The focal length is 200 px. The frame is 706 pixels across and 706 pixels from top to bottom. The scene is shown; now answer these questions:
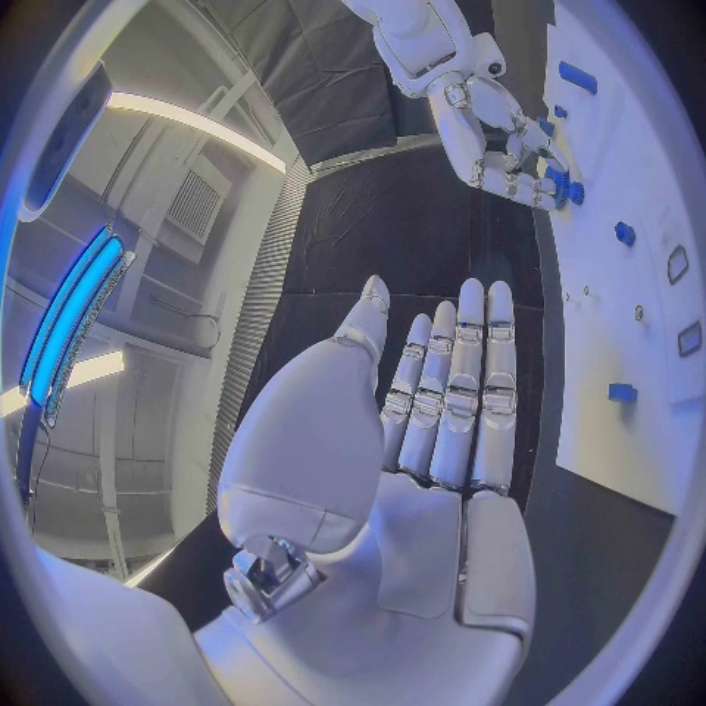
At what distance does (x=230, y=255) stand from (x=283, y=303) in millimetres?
1053

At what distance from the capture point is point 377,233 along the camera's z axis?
34.06 inches

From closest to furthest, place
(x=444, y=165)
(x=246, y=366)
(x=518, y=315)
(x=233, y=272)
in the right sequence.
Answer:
(x=518, y=315)
(x=444, y=165)
(x=246, y=366)
(x=233, y=272)

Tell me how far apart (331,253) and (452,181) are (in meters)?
0.669

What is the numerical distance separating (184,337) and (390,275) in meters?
1.995

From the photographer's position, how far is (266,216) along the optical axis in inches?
57.71

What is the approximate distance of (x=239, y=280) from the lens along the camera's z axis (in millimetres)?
1472

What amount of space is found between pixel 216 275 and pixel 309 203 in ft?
3.836

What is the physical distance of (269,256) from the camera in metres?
1.294

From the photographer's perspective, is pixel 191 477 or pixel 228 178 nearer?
pixel 191 477

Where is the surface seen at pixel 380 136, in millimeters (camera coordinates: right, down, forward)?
(143, -1048, 898)

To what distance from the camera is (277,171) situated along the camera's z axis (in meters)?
1.559

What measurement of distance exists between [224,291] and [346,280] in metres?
1.321

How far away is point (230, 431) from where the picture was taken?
120.4 cm

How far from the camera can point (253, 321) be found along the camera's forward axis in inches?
49.37

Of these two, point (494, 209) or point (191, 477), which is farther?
point (191, 477)

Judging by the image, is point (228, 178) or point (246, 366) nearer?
point (246, 366)

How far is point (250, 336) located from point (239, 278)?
556 millimetres

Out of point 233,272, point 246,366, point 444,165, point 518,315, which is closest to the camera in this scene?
point 518,315

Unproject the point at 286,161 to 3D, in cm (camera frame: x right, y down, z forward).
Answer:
(-69.2, -154.7, 153.1)

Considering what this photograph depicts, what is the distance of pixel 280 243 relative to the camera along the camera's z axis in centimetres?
125.8

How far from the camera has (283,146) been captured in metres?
1.472

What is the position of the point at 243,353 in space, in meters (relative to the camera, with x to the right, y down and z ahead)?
(-0.789, -0.014, 1.258)
